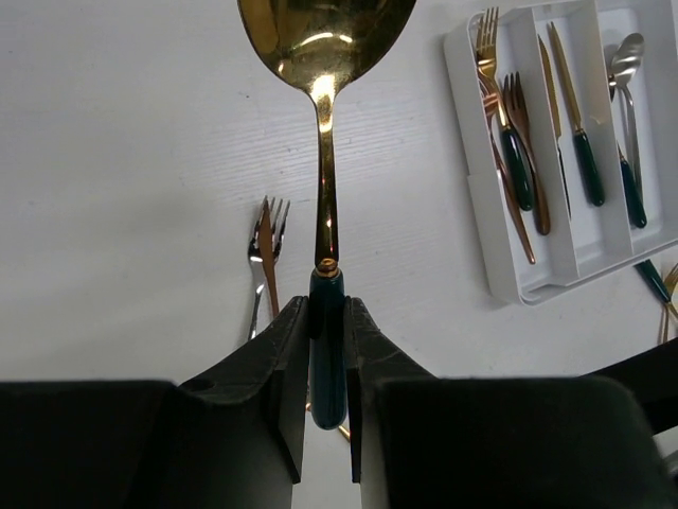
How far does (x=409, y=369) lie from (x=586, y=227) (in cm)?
45.5

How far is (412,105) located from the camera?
1.236 feet

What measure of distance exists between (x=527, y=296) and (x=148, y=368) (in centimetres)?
34.3

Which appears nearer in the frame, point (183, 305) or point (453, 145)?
point (183, 305)

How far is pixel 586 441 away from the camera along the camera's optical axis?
0.031 meters

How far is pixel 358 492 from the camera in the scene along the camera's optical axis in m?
0.077

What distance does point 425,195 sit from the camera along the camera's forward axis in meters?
0.388

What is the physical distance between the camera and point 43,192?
0.287 m

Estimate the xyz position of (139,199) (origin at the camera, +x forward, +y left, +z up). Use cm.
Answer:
(30.7, 15.1, 4.5)

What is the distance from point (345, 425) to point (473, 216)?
23.3 cm

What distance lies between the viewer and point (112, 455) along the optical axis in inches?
1.21

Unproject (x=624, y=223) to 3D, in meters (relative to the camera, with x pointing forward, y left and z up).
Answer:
(0.437, -0.301, 0.040)

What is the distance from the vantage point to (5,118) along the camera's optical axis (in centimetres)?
27.6

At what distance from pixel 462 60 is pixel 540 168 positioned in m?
0.134

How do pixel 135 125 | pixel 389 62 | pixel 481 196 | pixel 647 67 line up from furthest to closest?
pixel 647 67
pixel 481 196
pixel 389 62
pixel 135 125

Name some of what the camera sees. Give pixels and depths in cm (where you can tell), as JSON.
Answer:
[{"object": "gold spoon", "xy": [323, 42]}, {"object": "white tray", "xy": [482, 232], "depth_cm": 40.2}]

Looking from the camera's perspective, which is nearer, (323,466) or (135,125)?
(135,125)

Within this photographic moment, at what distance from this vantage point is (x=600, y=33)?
0.404 metres
